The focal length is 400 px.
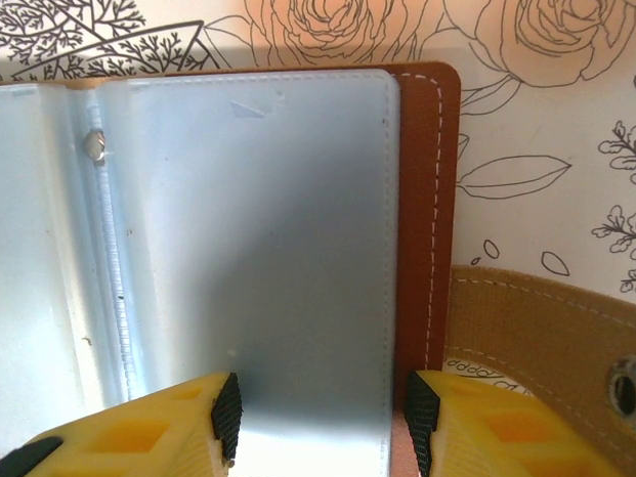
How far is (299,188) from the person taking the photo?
0.079m

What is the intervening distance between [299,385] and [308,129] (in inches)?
2.19

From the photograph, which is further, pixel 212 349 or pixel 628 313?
pixel 212 349

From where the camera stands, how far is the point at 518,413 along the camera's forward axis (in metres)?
0.070

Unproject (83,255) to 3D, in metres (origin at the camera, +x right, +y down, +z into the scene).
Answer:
(-0.055, 0.004, 0.094)

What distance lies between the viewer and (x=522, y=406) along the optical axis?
0.231 ft

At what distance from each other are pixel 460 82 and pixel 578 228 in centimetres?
3.9

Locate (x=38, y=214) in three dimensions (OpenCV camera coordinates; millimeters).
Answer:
(-65, -6, 92)

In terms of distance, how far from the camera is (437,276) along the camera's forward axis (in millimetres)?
82

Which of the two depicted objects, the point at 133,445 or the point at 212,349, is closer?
the point at 133,445

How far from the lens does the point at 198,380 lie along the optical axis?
0.276 feet

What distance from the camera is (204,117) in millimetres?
80

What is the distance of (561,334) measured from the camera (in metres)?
0.073

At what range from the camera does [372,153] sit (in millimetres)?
75

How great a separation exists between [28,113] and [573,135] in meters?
0.113

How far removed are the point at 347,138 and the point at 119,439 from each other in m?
0.066

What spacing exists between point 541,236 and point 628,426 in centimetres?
3.6

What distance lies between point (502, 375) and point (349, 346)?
3.5 cm

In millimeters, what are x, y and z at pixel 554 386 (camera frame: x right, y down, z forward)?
(44, 28, 74)

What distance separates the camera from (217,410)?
7.6 cm
